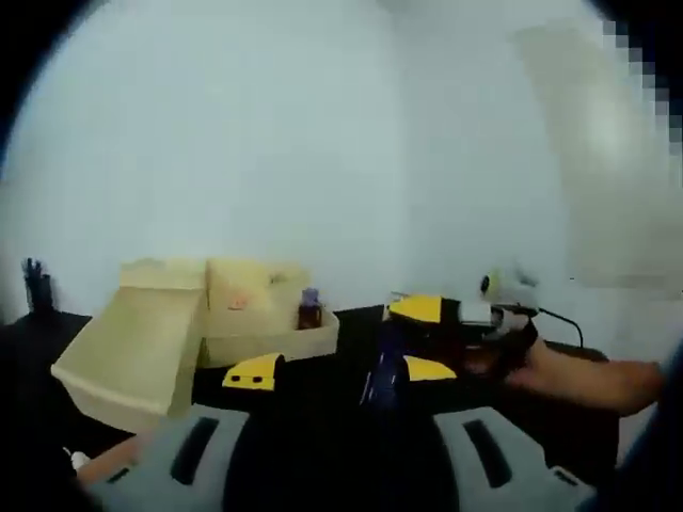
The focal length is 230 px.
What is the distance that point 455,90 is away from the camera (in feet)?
1.674

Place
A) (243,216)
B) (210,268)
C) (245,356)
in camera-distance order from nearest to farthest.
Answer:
(245,356) < (210,268) < (243,216)

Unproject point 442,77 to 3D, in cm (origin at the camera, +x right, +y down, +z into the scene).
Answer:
(33.4, -61.7, 53.6)

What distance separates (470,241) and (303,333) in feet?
1.602

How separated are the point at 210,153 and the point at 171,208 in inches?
5.99

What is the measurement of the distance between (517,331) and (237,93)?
0.703 m

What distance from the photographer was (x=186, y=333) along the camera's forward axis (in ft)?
0.544

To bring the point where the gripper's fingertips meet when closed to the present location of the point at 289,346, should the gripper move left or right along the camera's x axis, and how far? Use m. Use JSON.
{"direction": "left", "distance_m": 0.083}

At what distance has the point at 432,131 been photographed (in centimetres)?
61.5

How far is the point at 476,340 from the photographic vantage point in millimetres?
183

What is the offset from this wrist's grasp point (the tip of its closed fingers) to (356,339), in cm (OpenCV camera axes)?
(2.6, 11.6, 30.9)

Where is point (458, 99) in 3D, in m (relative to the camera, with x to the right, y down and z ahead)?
(0.354, -0.491, 0.511)

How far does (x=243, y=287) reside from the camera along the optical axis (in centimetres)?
39.0

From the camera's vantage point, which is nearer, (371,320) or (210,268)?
(210,268)

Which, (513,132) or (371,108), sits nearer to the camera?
(513,132)

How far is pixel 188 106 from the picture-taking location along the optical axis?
348 millimetres

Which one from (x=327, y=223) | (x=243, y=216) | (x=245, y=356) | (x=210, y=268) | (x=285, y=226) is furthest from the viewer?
(x=327, y=223)

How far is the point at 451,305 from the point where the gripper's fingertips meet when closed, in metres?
0.113

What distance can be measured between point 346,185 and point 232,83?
1.440 ft

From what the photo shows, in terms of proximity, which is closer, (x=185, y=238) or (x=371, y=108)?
(x=185, y=238)

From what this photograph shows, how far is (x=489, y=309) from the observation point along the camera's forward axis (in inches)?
6.57

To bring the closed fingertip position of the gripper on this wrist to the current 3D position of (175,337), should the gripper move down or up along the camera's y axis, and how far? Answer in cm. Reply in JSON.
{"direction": "down", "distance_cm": 2.4}

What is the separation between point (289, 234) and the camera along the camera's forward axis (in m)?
0.534

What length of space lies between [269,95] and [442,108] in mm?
531

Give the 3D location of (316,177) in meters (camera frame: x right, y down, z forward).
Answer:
(-0.075, -0.207, 0.560)

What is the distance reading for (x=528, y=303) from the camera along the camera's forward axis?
0.594 feet

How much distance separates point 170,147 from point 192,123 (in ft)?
0.257
